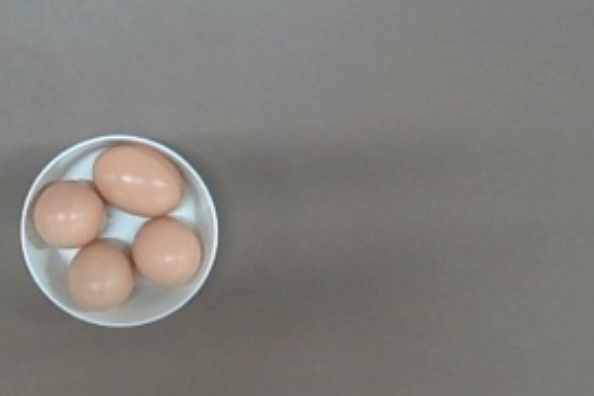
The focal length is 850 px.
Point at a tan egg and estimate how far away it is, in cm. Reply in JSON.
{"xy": [166, 243], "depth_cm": 51.7}
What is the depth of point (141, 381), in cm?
58.3
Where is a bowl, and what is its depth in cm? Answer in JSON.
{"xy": [155, 302], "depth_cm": 53.2}
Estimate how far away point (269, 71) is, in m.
0.54
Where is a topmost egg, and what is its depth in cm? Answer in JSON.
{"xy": [135, 177], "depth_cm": 51.4}
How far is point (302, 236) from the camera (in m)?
0.56
